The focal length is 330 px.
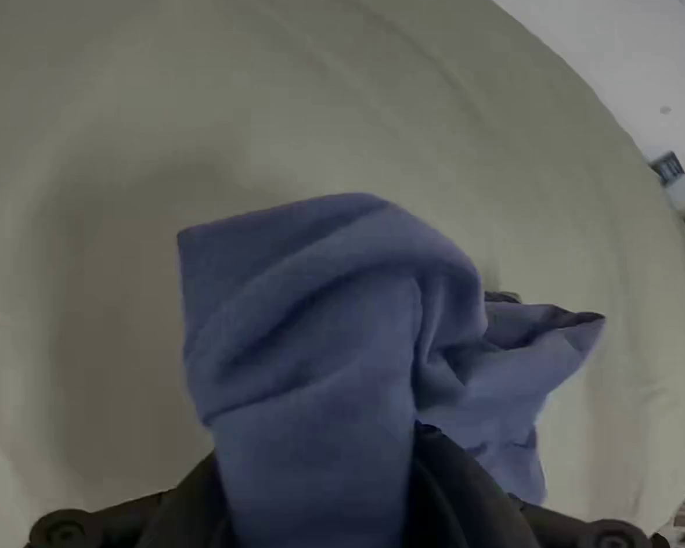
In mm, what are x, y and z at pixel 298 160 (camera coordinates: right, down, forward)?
(-28, -73, 202)

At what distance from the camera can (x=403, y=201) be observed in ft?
0.740

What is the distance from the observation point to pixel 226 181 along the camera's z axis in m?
0.175

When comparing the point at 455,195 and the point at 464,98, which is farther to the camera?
the point at 464,98

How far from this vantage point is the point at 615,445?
275mm

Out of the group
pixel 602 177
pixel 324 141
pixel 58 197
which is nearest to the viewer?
pixel 58 197

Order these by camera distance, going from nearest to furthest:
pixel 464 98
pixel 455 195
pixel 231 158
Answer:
pixel 231 158
pixel 455 195
pixel 464 98

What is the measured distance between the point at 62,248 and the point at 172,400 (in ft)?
0.310

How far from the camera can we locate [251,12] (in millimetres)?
231

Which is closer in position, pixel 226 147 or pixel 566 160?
pixel 226 147

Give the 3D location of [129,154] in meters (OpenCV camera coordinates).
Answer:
(-0.122, -0.069, 0.156)

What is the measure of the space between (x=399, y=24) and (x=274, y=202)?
0.307 meters

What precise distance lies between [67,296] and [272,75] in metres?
0.202

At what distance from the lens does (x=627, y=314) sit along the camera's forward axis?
1.144ft

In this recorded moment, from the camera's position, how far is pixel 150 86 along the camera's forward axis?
6.84 inches

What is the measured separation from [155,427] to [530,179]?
1.281ft

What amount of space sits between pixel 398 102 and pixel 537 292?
0.211 metres

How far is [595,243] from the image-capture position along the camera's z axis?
35.1 centimetres

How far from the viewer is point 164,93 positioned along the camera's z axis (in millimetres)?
177

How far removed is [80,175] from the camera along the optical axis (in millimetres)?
140

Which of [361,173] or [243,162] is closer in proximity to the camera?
[243,162]

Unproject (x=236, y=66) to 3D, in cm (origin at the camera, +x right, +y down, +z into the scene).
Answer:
(-7.9, -15.5, 20.7)

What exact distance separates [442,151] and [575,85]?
29.51 inches
